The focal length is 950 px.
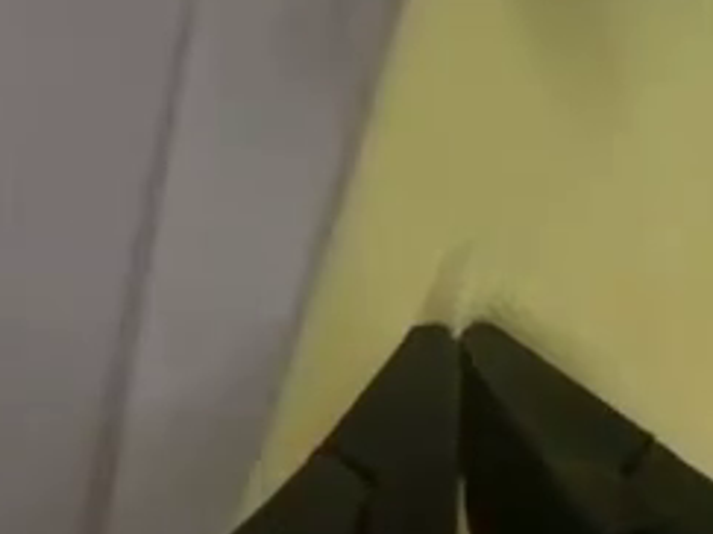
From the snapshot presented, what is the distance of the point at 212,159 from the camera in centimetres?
16.7

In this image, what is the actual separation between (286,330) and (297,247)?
0.01 meters

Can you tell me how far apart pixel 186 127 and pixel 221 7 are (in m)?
0.03

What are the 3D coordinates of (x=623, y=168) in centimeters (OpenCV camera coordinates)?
(5.2, -1.9, 18.5)

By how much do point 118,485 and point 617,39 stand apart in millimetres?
127

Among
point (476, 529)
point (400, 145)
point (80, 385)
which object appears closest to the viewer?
point (476, 529)

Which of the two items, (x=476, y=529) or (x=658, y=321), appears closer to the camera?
(x=476, y=529)

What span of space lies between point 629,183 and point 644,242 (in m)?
0.01

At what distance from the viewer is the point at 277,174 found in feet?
0.56

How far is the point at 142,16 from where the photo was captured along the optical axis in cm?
16.9

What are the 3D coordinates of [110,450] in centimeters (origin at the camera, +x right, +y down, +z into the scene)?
(-3.9, 2.9, 15.4)

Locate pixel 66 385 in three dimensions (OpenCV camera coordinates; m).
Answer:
(-0.046, 0.019, 0.154)

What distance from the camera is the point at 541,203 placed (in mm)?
179

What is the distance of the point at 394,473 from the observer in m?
0.07

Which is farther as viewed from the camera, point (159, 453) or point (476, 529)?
point (159, 453)

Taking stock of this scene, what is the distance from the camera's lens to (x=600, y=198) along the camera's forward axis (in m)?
0.18

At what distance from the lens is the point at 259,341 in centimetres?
16.3

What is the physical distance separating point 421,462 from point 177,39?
0.388 ft

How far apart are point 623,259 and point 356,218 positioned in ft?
0.17

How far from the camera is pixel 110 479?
153mm

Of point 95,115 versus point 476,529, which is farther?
point 95,115

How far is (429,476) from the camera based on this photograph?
7.0cm

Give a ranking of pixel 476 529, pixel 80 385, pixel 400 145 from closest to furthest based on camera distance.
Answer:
pixel 476 529 → pixel 80 385 → pixel 400 145
